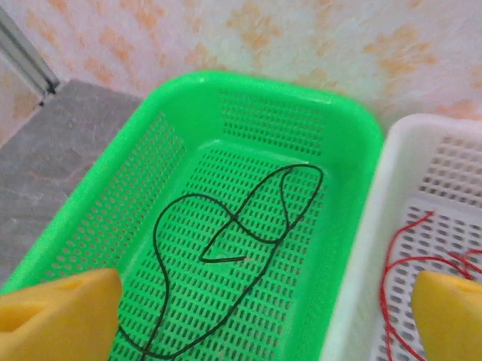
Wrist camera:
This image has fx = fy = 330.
Would moving the gripper left take it away from the green basket at (209, 132)?
=> No
in the image, relative to the green basket at (209, 132), is the white basket at (466, 170) left or right?
=> Right
